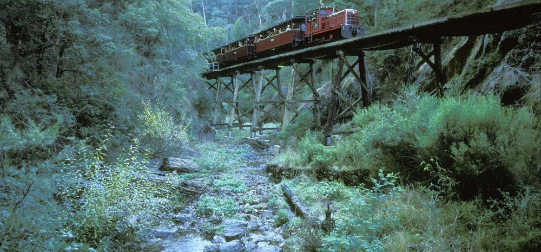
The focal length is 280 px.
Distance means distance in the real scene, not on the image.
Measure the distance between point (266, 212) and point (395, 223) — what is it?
2.61m

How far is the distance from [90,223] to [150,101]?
686 centimetres

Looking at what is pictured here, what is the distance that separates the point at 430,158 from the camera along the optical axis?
3.99 m

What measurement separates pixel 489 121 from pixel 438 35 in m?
3.80

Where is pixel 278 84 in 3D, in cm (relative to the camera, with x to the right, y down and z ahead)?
(43, -209, 1422)

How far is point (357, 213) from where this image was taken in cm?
339

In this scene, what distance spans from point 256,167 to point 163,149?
313 cm

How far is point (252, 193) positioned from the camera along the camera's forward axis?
6543 millimetres

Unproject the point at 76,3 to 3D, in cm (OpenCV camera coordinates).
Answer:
(-438, -275, 629)

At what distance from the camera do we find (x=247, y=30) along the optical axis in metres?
34.7

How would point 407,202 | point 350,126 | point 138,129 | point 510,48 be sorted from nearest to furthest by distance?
1. point 407,202
2. point 510,48
3. point 138,129
4. point 350,126

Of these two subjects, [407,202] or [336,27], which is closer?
[407,202]

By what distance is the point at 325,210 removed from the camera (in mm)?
4387

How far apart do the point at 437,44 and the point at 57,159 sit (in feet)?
25.0

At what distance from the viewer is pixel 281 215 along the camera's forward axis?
4.71 m

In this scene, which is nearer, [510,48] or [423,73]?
[510,48]

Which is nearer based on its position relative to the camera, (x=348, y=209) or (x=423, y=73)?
(x=348, y=209)

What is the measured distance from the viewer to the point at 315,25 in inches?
467

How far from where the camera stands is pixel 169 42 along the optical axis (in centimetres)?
1206

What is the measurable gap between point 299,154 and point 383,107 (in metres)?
3.03

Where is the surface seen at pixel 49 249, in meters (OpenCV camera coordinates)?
(-2.13, 1.19, 2.69)

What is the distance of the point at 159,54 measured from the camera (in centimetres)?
1152

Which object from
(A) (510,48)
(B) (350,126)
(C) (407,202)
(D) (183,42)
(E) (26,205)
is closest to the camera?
(E) (26,205)
